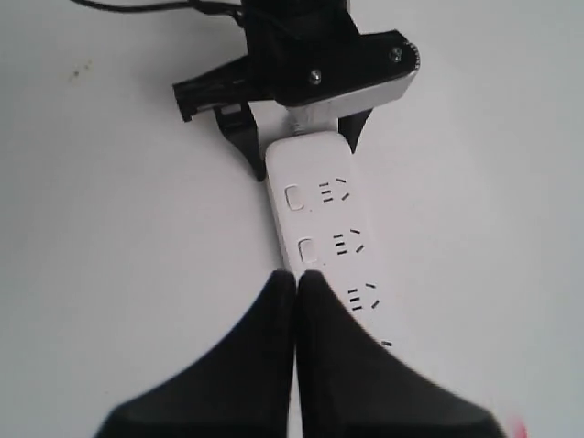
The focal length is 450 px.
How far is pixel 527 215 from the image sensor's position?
1.315ft

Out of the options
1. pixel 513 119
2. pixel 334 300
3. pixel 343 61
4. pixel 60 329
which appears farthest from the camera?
pixel 513 119

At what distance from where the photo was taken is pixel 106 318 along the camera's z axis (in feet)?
1.111

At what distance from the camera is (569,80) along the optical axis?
0.435m

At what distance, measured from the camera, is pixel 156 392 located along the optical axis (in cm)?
6.2

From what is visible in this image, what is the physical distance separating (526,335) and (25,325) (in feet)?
1.275

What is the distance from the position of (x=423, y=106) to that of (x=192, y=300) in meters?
0.260

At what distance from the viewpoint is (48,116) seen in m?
0.361

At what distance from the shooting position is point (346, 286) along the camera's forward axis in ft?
1.092

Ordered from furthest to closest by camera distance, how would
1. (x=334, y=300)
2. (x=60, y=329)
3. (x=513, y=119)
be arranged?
1. (x=513, y=119)
2. (x=60, y=329)
3. (x=334, y=300)

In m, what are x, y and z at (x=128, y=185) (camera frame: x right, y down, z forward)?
(-0.129, -0.027, 0.358)

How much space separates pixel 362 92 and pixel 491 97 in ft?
0.799

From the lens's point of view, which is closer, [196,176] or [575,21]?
[196,176]

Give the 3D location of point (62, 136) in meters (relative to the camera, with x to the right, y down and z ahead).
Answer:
(-0.182, -0.065, 0.359)

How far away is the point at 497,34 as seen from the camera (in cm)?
43.4

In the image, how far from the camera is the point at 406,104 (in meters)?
0.404

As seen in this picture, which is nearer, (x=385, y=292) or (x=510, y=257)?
(x=385, y=292)

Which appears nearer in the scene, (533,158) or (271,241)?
(271,241)

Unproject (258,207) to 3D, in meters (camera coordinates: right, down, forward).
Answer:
(-0.027, -0.009, 0.363)

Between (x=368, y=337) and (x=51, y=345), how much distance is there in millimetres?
317

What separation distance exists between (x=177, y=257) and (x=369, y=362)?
0.295m

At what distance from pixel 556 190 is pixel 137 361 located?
0.380m

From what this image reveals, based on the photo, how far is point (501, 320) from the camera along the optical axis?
14.94 inches
